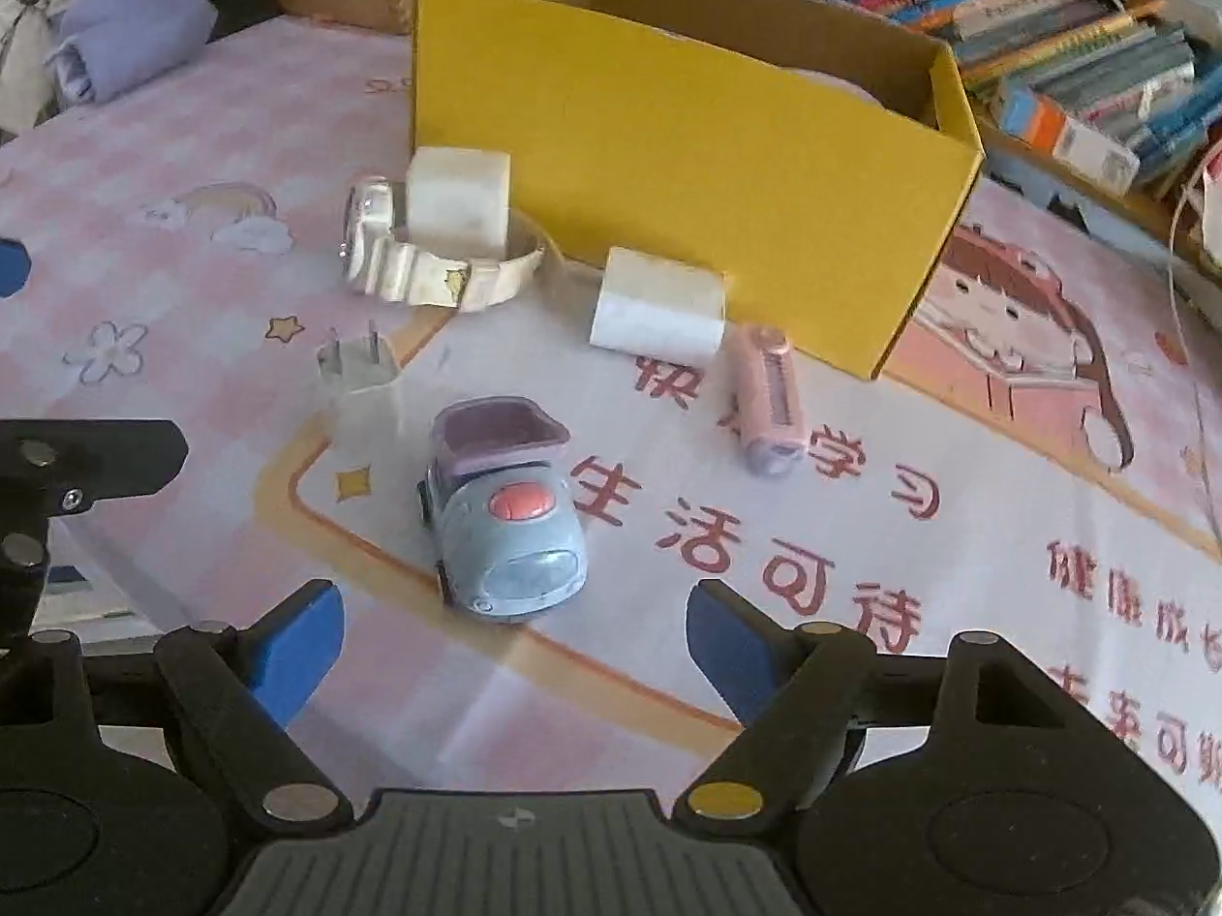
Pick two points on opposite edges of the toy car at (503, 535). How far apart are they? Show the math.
Real size: about 6.4 cm
Endpoints: (484, 398), (516, 621)
Apparent size = sqrt((516 - 484)^2 + (621 - 398)^2) = 225 px
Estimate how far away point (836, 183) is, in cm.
24.3
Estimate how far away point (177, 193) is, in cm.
35.0
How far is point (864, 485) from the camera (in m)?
0.254
